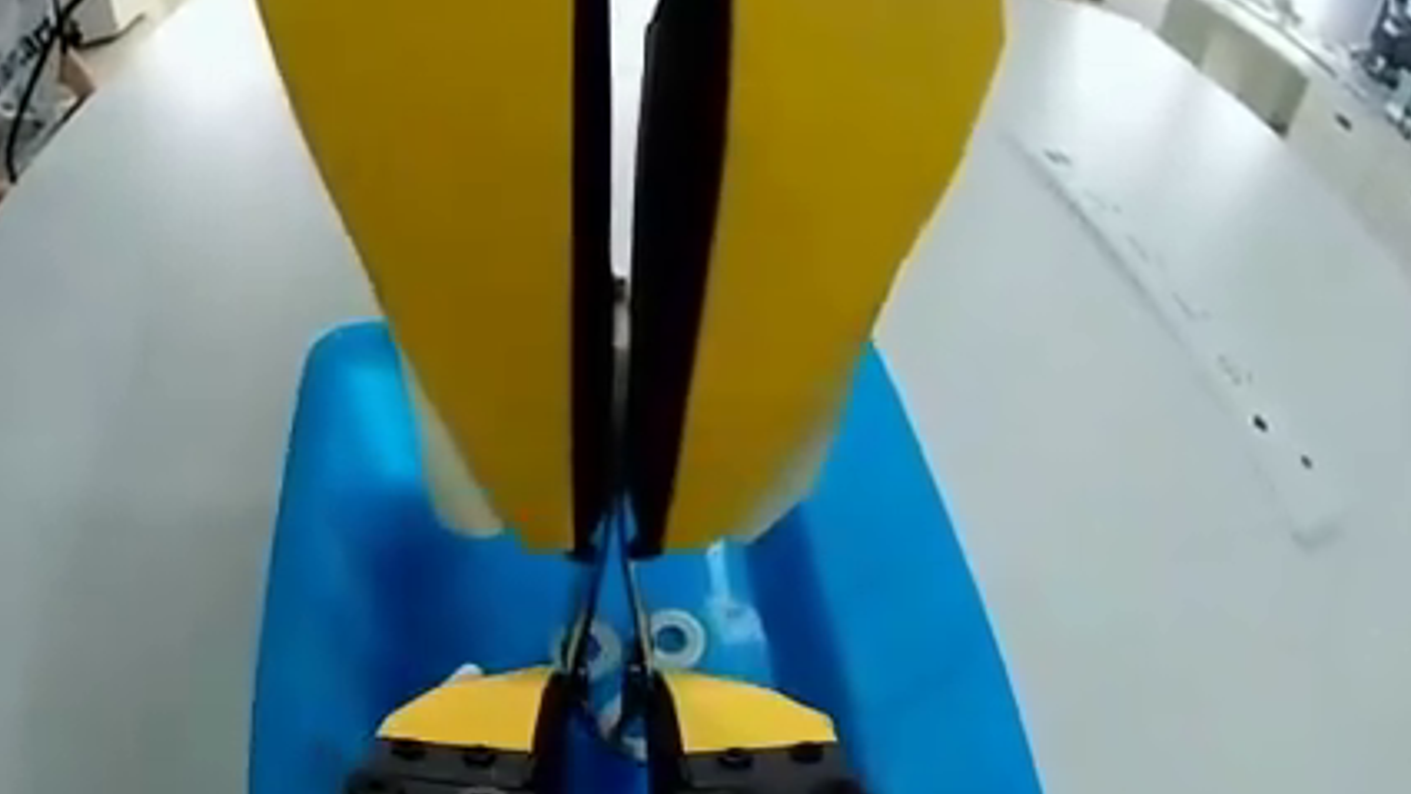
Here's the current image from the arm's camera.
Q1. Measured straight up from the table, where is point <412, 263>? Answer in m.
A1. 0.127

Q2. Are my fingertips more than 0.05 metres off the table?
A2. no

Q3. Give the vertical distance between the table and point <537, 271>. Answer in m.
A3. 0.127

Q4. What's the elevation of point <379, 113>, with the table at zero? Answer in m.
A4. 0.136

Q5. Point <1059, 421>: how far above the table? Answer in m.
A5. 0.000

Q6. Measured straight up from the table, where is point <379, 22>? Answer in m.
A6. 0.141

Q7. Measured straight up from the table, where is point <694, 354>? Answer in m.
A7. 0.121

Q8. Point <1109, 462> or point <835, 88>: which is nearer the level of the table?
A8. point <1109, 462>

